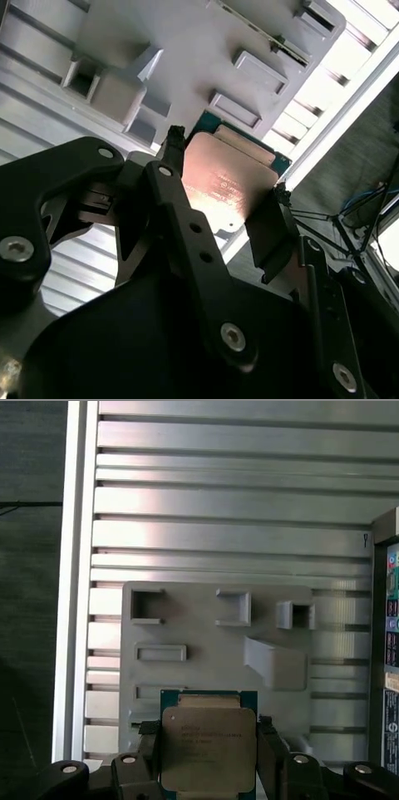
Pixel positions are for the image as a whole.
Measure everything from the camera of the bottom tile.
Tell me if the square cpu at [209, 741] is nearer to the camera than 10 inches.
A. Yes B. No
A. Yes
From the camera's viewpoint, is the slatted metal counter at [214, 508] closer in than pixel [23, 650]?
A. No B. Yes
B. Yes
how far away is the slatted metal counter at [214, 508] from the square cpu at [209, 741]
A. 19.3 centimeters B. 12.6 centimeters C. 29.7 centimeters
C. 29.7 centimeters
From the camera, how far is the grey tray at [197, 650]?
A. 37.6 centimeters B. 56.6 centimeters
A. 37.6 centimeters
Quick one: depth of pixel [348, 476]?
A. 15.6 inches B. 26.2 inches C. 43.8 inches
A. 15.6 inches
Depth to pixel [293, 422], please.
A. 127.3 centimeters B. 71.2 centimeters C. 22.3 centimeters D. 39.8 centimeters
D. 39.8 centimeters
